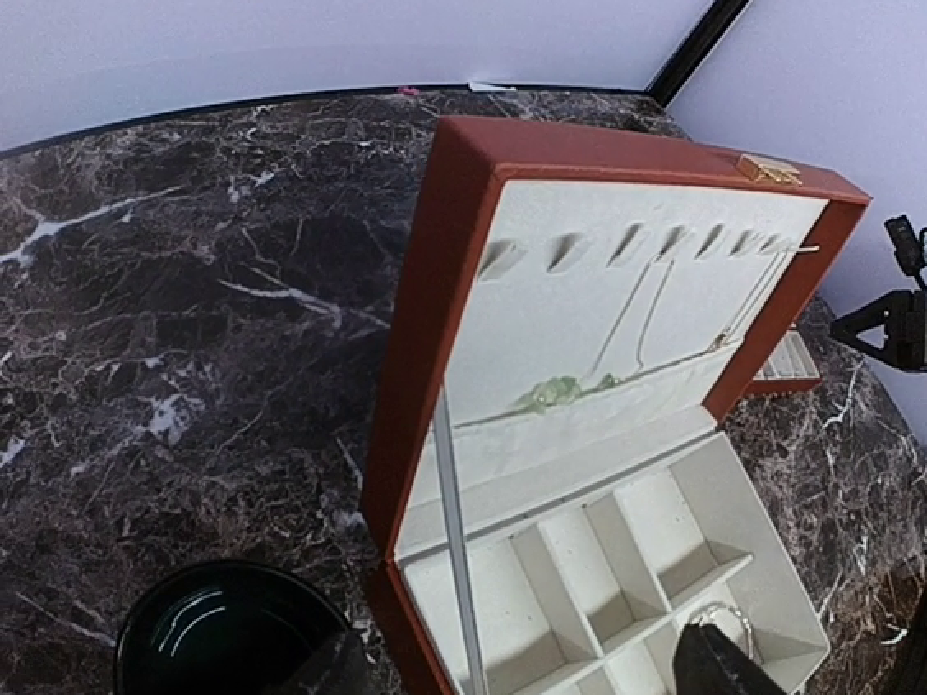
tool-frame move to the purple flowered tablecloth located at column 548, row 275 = not found
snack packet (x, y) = not in this picture
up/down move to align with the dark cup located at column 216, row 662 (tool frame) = 12 centimetres down
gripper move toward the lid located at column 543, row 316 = 1 centimetre to the right; 2 centimetres up; 12 centimetres forward
